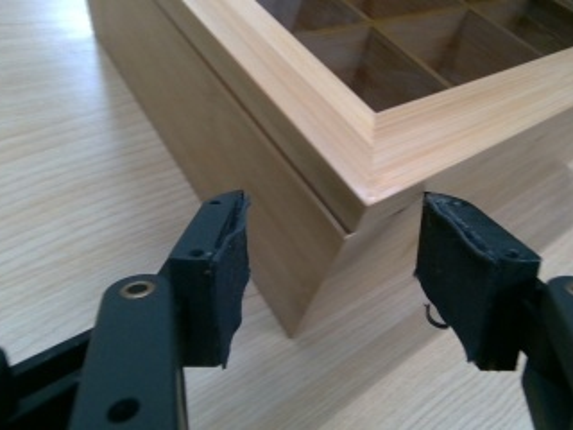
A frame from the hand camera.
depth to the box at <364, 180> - 8.7 centimeters.
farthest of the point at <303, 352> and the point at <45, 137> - The point at <45, 137>.
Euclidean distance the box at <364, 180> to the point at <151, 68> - 13.5 centimeters.
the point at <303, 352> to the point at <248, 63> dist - 10.7 centimeters.
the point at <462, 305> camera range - 7.7 centimeters.
